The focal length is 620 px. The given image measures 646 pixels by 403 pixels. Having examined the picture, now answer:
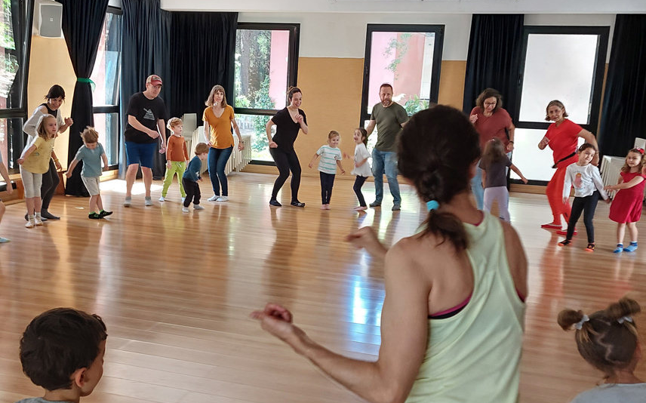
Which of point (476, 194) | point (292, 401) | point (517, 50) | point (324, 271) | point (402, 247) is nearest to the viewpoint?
point (402, 247)

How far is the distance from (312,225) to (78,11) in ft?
13.1

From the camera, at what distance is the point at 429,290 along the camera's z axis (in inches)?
41.1

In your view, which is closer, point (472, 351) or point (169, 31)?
point (472, 351)

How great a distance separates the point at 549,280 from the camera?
16.5 ft

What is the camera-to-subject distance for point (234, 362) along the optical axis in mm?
3163

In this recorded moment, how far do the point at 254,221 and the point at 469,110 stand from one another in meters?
4.30

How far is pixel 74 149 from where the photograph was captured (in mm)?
7672

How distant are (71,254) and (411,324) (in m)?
4.55

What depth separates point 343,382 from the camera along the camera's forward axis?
105cm

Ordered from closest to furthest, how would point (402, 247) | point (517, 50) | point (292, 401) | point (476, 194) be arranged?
point (402, 247), point (292, 401), point (476, 194), point (517, 50)

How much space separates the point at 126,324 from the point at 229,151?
4.35 m

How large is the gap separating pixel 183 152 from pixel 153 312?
3.81 m

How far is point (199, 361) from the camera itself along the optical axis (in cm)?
315

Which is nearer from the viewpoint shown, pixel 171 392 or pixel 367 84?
pixel 171 392

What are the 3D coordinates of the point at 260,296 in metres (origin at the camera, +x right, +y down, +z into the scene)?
(-0.43, 0.66, 4.24)

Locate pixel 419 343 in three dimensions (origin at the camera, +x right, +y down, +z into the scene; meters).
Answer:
(0.16, 0.23, 1.02)

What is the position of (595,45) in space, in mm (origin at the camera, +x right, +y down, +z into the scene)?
(4039, -2308, 9182)

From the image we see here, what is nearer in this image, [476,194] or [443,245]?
[443,245]

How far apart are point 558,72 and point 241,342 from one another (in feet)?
25.1

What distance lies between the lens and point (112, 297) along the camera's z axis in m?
4.04

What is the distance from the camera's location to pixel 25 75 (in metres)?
7.17

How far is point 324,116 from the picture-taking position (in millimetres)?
10082
